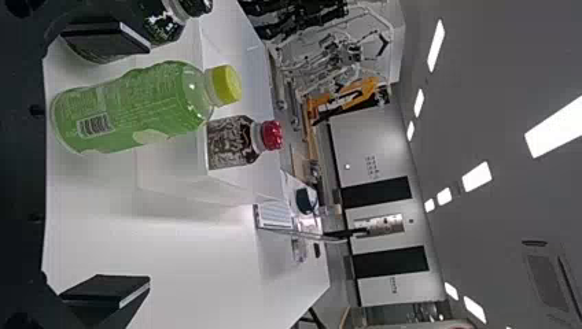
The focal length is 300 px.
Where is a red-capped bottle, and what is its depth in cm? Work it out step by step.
Location: (240, 137)
Opposite edges: (240, 115), (247, 164)
Size in the image = sqrt((247 - 240)^2 + (164 - 115)^2) = 49 px
Physical size: about 6.1 cm
Depth = focal length * physical size / size in the image = 300 * 6.1 / 49 = 37.3 cm
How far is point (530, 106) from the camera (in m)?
2.961
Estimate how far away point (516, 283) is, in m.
3.828
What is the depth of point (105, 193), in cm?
28.4
